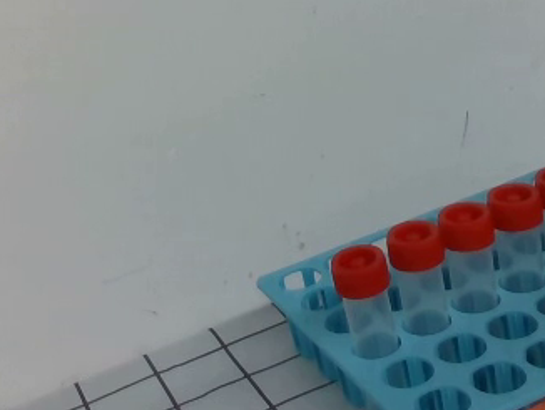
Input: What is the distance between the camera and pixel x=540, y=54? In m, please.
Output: Around 0.768 m.
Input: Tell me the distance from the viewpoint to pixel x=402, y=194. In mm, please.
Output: Estimated at 754 mm.
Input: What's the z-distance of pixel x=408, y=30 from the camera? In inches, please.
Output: Around 28.0 in.
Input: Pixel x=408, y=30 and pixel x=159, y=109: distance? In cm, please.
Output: It comes to 19.0 cm.
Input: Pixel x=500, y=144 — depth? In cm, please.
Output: It's 77.9 cm away.
